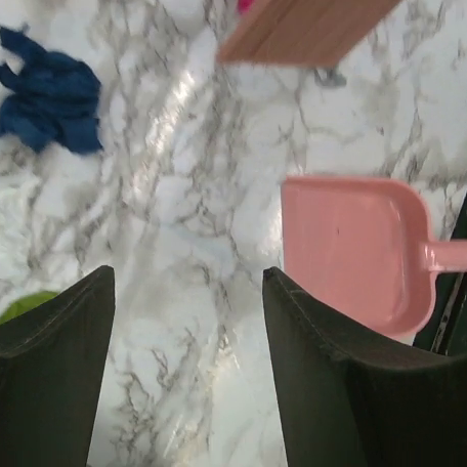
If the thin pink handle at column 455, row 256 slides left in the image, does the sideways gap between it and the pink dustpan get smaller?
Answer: Yes.
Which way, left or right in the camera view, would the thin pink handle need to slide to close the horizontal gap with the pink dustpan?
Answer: Left.
